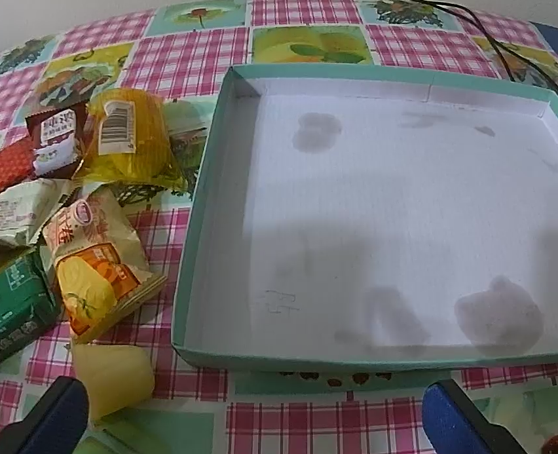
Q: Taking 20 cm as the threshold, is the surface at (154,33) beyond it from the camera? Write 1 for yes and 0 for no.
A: 1
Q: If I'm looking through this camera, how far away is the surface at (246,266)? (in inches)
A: Its depth is about 8.9 in.
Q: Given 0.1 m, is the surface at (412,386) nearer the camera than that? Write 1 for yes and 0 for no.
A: 0
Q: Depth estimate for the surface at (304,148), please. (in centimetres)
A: Approximately 28.0 cm.
